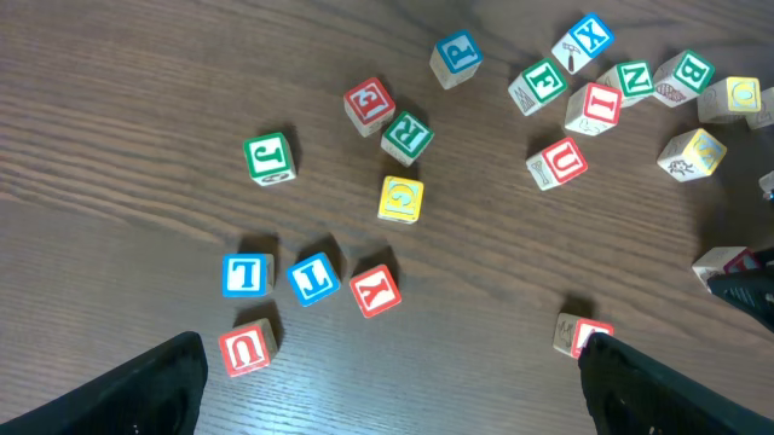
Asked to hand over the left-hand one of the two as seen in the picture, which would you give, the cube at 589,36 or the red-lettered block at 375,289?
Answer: The red-lettered block
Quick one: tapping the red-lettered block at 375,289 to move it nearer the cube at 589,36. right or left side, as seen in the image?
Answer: Left
